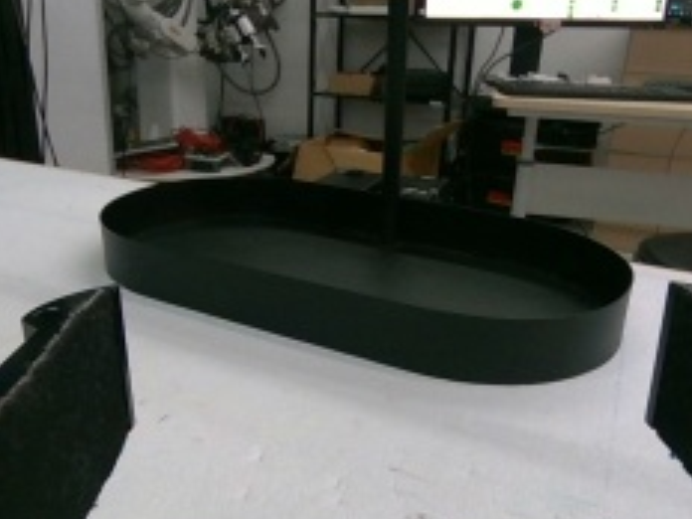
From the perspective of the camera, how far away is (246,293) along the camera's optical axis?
0.980 ft

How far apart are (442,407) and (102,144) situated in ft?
7.742

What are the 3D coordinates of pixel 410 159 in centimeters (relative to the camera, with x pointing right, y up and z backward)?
(25.7, 40.4, -268.3)

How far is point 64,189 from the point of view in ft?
1.774

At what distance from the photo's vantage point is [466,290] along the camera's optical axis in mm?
362

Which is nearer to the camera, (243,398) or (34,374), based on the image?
(34,374)

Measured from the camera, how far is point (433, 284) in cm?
37.0

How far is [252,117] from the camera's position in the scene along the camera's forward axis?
330.4cm

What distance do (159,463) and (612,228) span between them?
2372 millimetres

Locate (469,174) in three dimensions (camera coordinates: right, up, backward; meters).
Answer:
(0.501, 0.343, -2.691)

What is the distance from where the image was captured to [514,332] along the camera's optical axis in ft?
0.837

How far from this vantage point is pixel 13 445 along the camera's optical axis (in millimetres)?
63

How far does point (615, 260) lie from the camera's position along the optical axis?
0.331m

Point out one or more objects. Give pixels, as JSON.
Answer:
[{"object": "tray", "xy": [362, 287]}]

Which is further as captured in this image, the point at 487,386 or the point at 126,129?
the point at 126,129

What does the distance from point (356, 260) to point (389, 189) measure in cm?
4.8

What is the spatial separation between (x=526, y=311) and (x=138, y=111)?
9.598 feet

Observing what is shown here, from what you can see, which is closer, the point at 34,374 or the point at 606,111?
the point at 34,374
